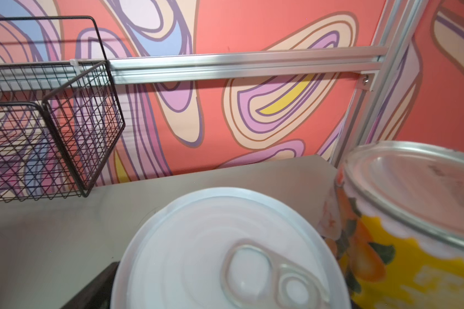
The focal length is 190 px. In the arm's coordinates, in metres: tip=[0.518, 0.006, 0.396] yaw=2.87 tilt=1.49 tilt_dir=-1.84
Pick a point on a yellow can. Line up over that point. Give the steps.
Yellow can: at (401, 226)
Going straight down, the gripper lands at: (209, 303)
Gap right in the image ≈ 0.069 m
Gap up in the image ≈ -0.011 m (as if seen from straight overhead; perspective puts the point's pixel above the landing spot)
Image right, in the arm's axes = (cos(yaw), sin(yaw)) = (cos(2.87), sin(2.87)) = (-0.963, 0.268)
Image up, in the arm's axes = (-sin(yaw), cos(yaw)) = (-0.268, -0.963)
Move = gap right * image right + gap up * image up = 0.069 * (-0.963, 0.268) + (-0.011) * (-0.268, -0.963) = (-0.063, 0.029) m
Target = tip + move = (0.518, 0.006) + (-0.063, 0.029) = (0.455, 0.035) m
Length of the move = sqrt((-0.063)^2 + 0.029^2) = 0.069 m
Lined up to begin with (within 0.02 m)? 0.069 >= 0.02, so no
